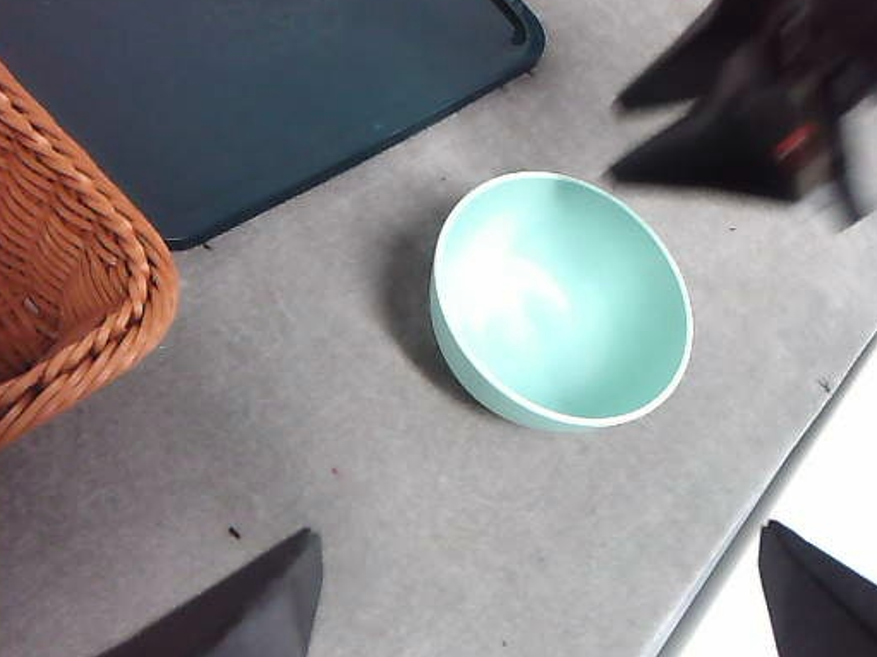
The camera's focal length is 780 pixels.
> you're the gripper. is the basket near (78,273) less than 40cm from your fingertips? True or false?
True
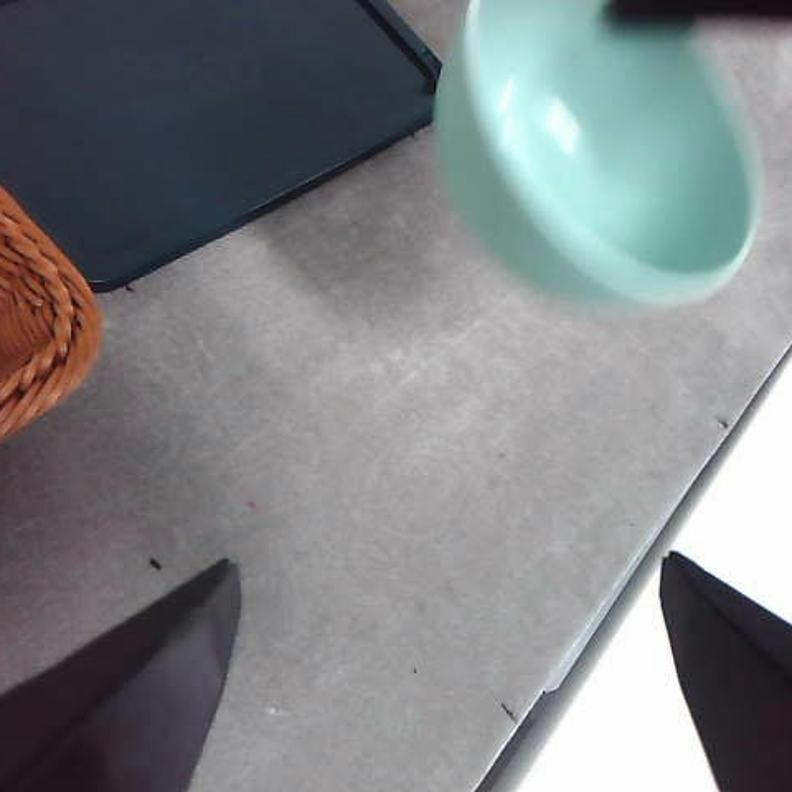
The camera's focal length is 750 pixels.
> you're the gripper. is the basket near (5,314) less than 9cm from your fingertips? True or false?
False
